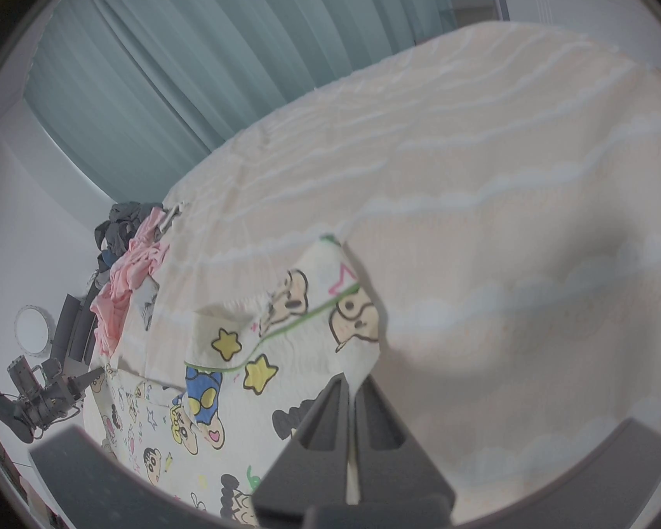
**the spot at pixel 273,136 vs the spot at pixel 486,111, which is further away**
The spot at pixel 273,136.

**Guess how far the spot at pixel 494,137 is from the lens. (Unit: centimetres)**
Roughly 11.9 centimetres.

**What's the camera depth reading for the spot at pixel 185,291, in centimetres?**
Roughly 22.8 centimetres.

